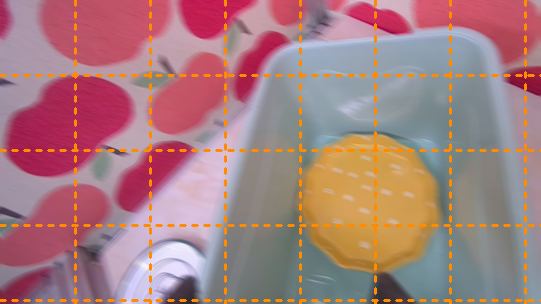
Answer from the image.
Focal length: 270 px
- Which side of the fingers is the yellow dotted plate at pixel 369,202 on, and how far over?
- right 12.9 cm
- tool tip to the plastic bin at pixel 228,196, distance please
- 19.1 cm
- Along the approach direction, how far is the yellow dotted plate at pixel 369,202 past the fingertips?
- 25.5 cm
